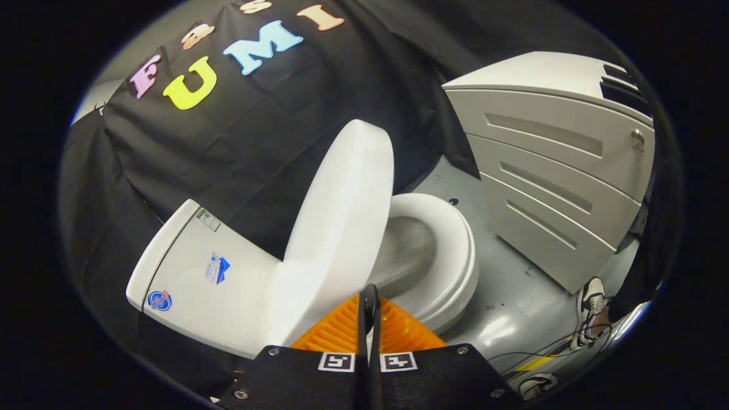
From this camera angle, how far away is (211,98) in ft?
2.335

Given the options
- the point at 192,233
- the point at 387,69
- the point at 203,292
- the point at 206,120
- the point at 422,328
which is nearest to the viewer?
the point at 422,328

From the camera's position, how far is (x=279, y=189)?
39.20 inches

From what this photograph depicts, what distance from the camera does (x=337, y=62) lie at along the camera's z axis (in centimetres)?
80.9

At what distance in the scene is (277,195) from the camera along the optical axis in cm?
100.4

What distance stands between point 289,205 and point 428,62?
1058mm

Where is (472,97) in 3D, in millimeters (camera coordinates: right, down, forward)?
(166, -194, 262)

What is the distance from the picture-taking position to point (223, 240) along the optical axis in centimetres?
39.5

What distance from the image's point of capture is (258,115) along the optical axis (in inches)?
32.38

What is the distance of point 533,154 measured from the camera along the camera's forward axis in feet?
0.764

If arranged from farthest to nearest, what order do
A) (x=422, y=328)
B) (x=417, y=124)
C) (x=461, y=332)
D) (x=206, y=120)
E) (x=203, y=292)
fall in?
(x=417, y=124), (x=206, y=120), (x=461, y=332), (x=203, y=292), (x=422, y=328)

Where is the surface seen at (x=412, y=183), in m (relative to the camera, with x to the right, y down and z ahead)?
(0.275, -0.143, 1.203)

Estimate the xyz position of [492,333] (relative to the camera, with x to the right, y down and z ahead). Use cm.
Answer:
(31.7, 36.9, 36.6)

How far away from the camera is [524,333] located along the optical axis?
0.313 m

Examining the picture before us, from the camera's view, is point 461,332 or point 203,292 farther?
point 461,332

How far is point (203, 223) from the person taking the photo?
1.227 ft

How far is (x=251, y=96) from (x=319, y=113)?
36.0 centimetres

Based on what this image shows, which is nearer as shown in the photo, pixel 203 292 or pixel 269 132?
pixel 203 292

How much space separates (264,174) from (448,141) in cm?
98.2

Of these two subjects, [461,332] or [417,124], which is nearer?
[461,332]

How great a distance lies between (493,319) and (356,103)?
1103 millimetres

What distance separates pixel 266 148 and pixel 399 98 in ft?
2.372

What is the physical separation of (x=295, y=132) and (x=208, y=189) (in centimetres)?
55.3
